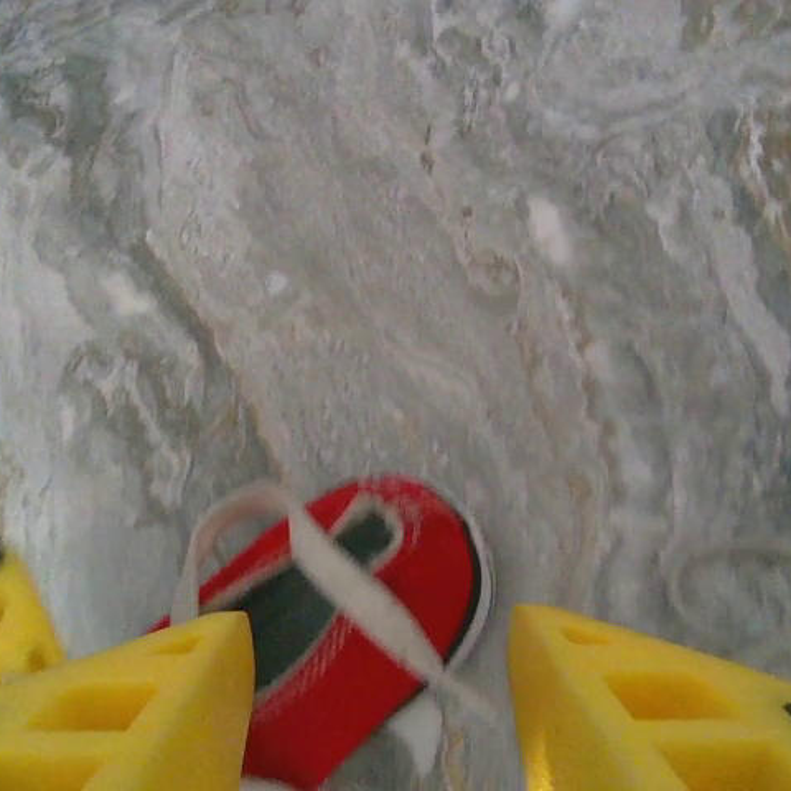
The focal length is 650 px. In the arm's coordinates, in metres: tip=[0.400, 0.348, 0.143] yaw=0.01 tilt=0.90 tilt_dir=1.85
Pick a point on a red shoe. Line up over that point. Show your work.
Red shoe: pixel (361, 613)
Going straight down, the gripper lands at: (504, 659)
Offset right in the image ≈ -0.024 m
Offset up in the image ≈ 0.010 m
Image right, in the arm's axes = (cos(yaw), sin(yaw)) = (cos(0.01), sin(0.01)) = (1.000, 0.010)
Image up, in the arm's axes = (-sin(yaw), cos(yaw)) = (-0.010, 1.000)
Move = offset right × image right + offset up × image up = -0.024 × (1.000, 0.010) + 0.010 × (-0.010, 1.000) = (-0.024, 0.010) m
Target = tip + move = (0.400, 0.348) + (-0.024, 0.010) = (0.376, 0.358) m
Length of the move = √((-0.024)² + 0.010²) = 0.026 m
Lined up before the move (within 0.02 m)? 0.026 ≥ 0.02, so no
